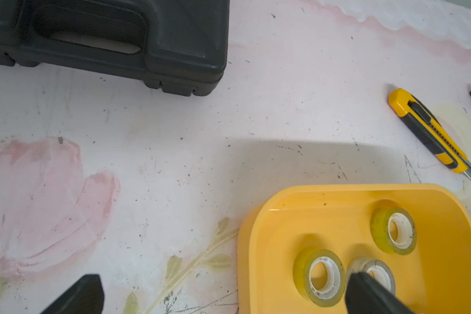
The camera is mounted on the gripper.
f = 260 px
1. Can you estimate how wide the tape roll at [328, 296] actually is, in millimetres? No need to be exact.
49mm
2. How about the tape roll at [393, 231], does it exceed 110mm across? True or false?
false
